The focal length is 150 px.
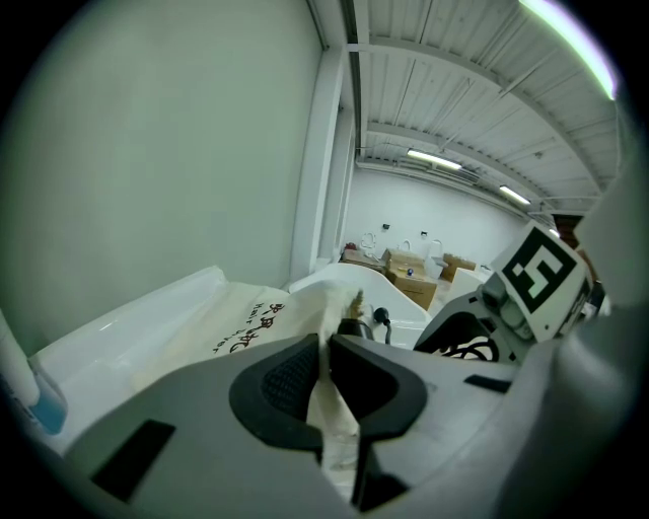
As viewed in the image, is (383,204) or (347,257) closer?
(347,257)

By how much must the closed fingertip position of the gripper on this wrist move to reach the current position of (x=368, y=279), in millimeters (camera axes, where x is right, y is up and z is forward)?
(483, -158, 1525)

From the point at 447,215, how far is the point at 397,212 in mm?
1606

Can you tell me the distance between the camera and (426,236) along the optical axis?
401.6cm

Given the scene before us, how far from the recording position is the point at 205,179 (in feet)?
1.122

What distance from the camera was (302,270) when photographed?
1.209 metres

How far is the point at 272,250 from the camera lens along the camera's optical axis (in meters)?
0.859

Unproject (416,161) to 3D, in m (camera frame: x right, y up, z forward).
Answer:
(2.390, 2.554, 3.208)

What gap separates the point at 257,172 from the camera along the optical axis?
564 mm

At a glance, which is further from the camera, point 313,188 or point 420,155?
point 420,155

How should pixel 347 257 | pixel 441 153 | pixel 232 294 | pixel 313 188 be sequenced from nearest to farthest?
1. pixel 232 294
2. pixel 313 188
3. pixel 347 257
4. pixel 441 153

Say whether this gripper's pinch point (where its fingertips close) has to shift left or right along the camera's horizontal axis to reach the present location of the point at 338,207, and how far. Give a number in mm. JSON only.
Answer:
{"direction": "right", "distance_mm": 193}

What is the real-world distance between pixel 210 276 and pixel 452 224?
17.973 feet

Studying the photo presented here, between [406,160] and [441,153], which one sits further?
[406,160]

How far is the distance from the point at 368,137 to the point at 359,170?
130.7 cm

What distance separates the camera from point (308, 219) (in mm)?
1101

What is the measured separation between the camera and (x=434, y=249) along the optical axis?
392.4 cm

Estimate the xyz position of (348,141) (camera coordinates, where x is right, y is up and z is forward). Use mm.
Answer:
(343, 1672, 1822)

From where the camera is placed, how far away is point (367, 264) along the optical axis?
1877mm

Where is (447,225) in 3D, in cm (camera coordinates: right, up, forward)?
(369.2, 103.3, 378.4)

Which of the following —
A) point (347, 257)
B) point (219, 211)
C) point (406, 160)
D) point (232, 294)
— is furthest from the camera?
point (406, 160)

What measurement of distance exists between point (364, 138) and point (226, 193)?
3311 mm

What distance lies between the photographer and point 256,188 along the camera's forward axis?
0.588m

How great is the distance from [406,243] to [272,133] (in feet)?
14.014

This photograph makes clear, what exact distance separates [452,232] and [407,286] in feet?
12.090

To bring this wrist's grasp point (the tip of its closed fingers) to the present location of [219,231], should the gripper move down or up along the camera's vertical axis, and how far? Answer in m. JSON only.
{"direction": "up", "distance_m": 0.148}

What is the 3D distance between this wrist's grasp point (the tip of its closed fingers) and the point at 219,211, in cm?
51.4
